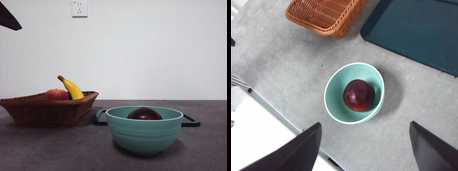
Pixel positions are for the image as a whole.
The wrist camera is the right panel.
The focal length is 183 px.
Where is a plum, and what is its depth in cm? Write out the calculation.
Position in the image: (359, 95)
Edge pixels: (345, 88), (373, 103)
Apparent span = sqrt((373 - 345)^2 + (103 - 88)^2) = 32 px
True span: about 6.1 cm
Depth = focal length * true span / apparent span = 183 * 6.1 / 32 = 34.9 cm
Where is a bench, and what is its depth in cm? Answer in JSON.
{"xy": [427, 108], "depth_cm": 33.6}
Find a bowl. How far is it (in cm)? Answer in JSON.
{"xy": [333, 105], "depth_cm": 36.8}
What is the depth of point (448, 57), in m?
0.35
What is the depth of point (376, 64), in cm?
40.9
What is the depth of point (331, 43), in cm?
47.7
